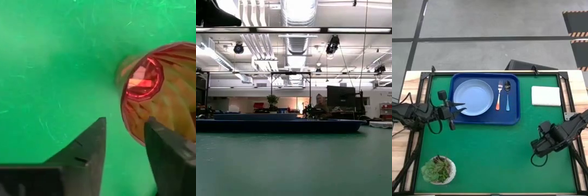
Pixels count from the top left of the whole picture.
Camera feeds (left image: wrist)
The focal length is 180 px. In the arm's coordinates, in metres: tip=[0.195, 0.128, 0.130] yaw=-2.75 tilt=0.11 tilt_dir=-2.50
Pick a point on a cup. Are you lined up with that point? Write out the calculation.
Cup: pixel (178, 93)
Going straight down, the gripper lands at: (109, 79)
Error right in the image ≈ 0.052 m
Error up in the image ≈ 0.006 m, after correcting for the viewing angle (in raw pixels, the point is below the landing spot)
Image right, in the arm's axes = (cos(yaw), sin(yaw)) = (cos(-2.75), sin(-2.75)) = (-0.924, -0.382)
Image up, in the arm's axes = (-sin(yaw), cos(yaw)) = (0.382, -0.924)
Move = error right × image right + error up × image up = 0.052 × (-0.924, -0.382) + 0.006 × (0.382, -0.924) = (-0.046, -0.025) m
New position = tip + move = (0.195, 0.128) + (-0.046, -0.025) = (0.149, 0.103) m
Distance to move = √((-0.046)² + (-0.025)²) = 0.052 m
Lined up (within 0.02 m)? 0.052 ≥ 0.02, so no
